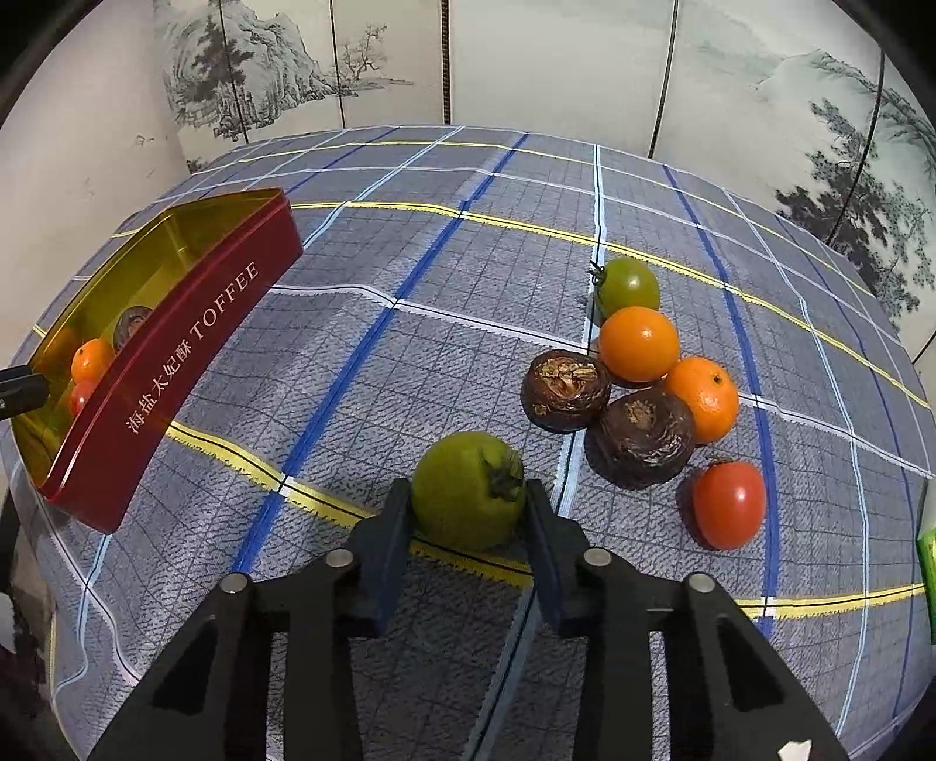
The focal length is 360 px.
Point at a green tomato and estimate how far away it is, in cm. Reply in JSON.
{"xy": [469, 476], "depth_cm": 9.9}
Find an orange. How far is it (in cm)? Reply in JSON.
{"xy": [638, 345], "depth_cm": 13.8}
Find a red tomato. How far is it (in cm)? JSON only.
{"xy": [729, 495], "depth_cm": 9.9}
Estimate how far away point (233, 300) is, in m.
0.17
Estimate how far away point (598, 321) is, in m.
0.18
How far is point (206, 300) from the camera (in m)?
0.15
